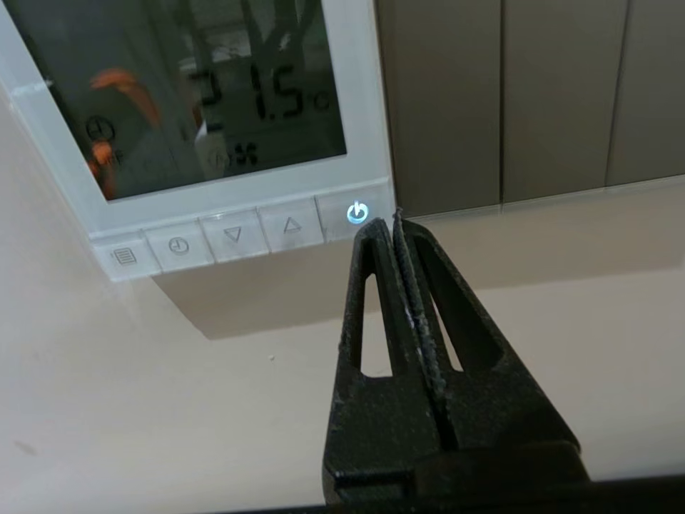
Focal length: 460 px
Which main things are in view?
Thermostat panel, grey panelled plate, black gripper, pale wall
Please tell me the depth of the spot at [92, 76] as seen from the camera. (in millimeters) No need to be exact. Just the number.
94
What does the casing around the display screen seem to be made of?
It seems to be made of white plastic.
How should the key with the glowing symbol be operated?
Press it gently, then release.
